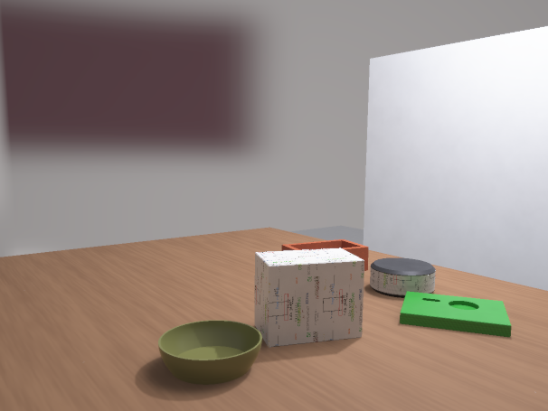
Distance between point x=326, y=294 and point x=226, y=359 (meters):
0.129 m
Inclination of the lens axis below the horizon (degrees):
7°
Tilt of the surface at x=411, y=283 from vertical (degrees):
0°
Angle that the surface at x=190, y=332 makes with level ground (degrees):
74°
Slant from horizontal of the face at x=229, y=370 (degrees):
68°
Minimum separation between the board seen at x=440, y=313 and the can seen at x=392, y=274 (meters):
0.008 m
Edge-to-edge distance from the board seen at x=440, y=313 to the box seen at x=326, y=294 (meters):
0.056 m
